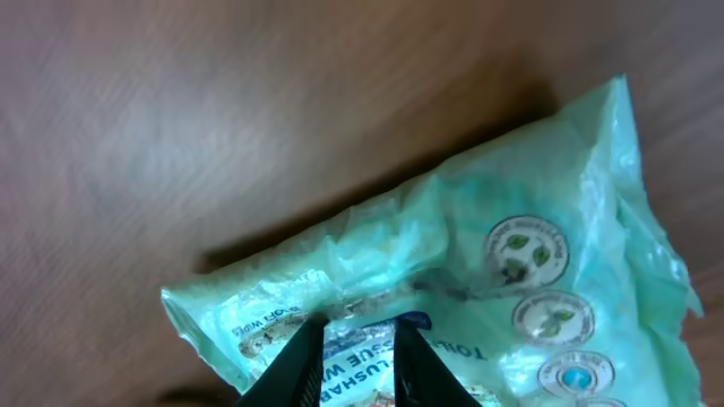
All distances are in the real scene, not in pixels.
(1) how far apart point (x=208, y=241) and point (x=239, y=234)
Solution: 1.1 cm
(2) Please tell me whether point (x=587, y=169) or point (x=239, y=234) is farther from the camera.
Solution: Point (x=239, y=234)
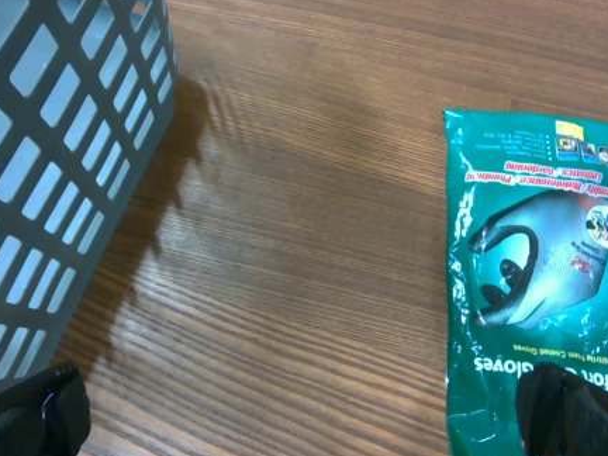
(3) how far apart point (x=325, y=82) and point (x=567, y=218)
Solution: 20.4 cm
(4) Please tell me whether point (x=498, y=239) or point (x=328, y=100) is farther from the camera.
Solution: Point (x=328, y=100)
